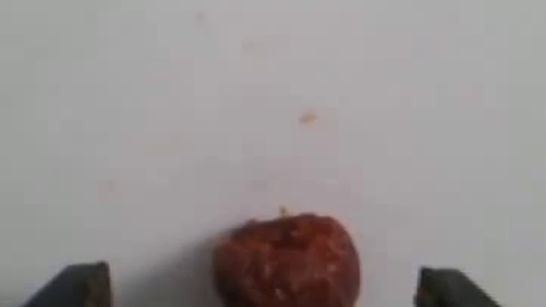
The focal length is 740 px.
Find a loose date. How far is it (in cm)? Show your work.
Pixel: (289, 283)
Opposite edges: (215, 286), (360, 286)
Span in pixels = 360 - 215 = 145 px
Real span ≈ 2.5 cm
Depth = focal length · real span / span in pixels = 740 · 2.5 / 145 = 12.8 cm
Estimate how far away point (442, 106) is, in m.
0.141
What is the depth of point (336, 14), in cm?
13.6
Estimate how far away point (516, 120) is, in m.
0.143
